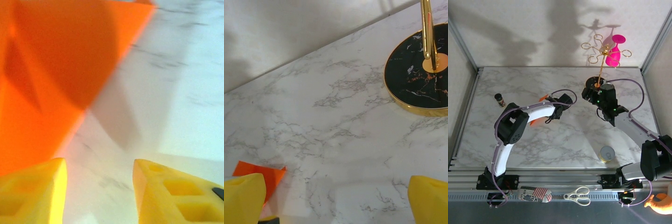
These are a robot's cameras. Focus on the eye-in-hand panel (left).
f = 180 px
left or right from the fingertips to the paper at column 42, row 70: Left.
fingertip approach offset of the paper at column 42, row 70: 4.6 cm.
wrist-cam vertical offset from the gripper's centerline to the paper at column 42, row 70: 3.8 cm up.
